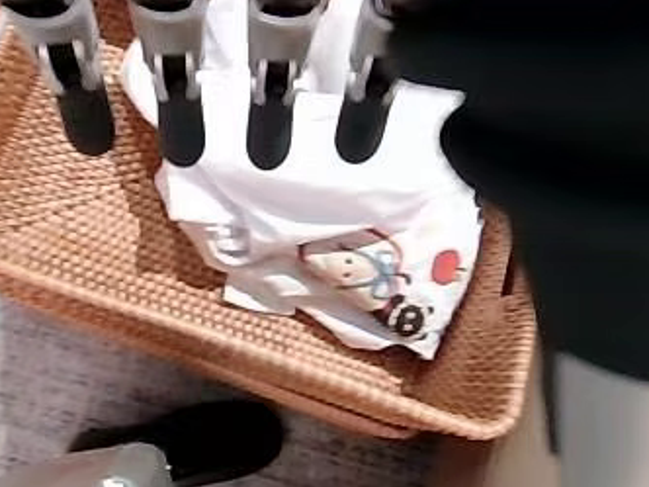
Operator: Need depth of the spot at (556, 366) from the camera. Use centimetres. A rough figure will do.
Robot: 7 cm.
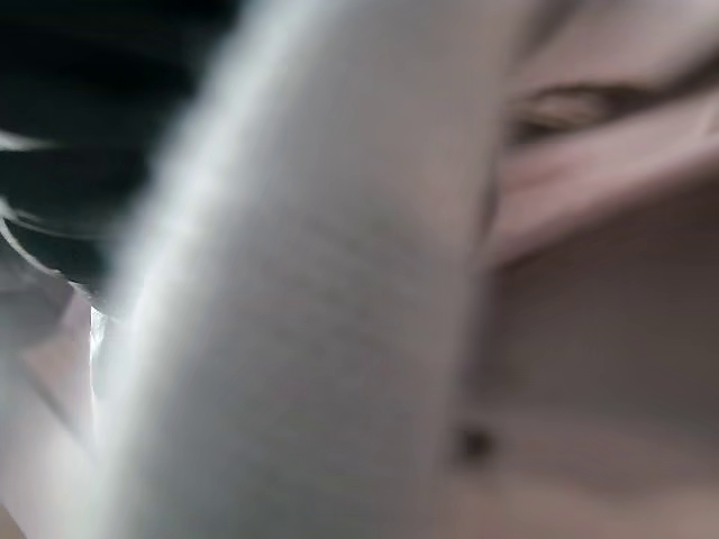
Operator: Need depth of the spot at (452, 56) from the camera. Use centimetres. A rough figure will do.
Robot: 4 cm.
